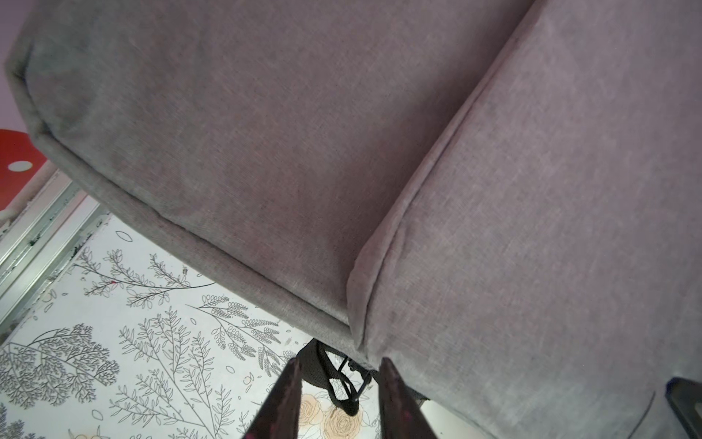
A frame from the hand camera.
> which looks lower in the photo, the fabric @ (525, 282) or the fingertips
the fingertips
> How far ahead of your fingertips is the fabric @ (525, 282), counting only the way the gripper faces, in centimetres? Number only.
3.9
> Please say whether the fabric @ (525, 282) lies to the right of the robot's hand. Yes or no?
yes
